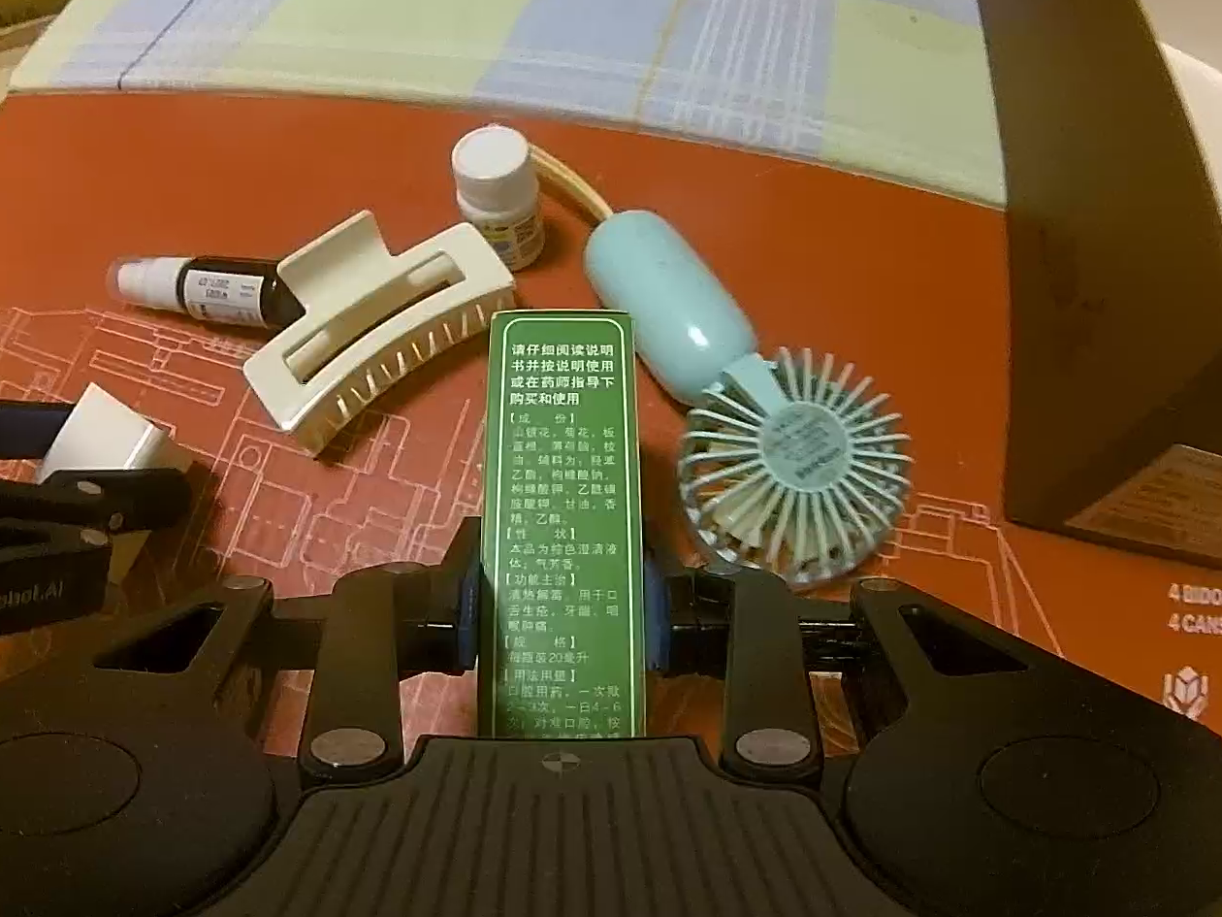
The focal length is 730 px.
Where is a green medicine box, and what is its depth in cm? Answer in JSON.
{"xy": [562, 518], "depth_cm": 11.9}
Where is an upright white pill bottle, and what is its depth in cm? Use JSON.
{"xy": [499, 198], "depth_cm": 22.2}
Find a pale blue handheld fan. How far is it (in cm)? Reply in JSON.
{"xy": [756, 441], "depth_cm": 17.9}
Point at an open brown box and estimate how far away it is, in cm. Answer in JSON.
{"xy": [1077, 237], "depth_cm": 17.9}
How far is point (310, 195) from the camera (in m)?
0.277
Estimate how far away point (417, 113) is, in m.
0.295
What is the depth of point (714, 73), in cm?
29.3
